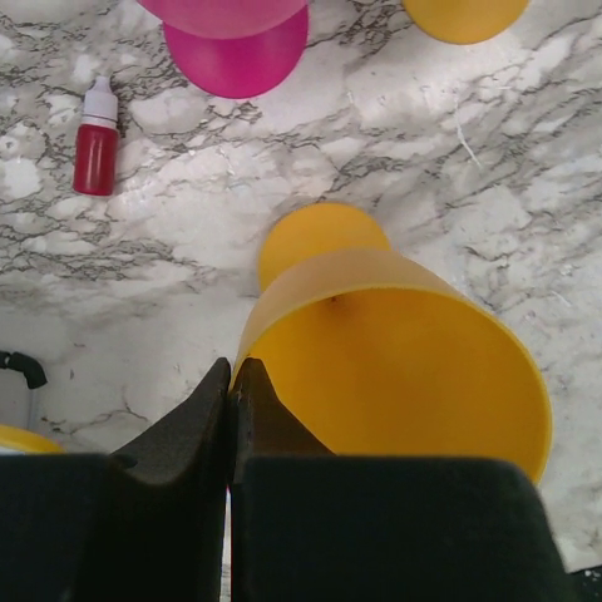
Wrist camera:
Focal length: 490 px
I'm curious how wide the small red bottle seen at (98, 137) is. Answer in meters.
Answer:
Approx. 0.020 meters.
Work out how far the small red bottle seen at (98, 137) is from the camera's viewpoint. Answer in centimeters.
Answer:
Approx. 24.7 centimeters.
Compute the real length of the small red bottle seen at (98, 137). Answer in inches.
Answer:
Approx. 2.3 inches.
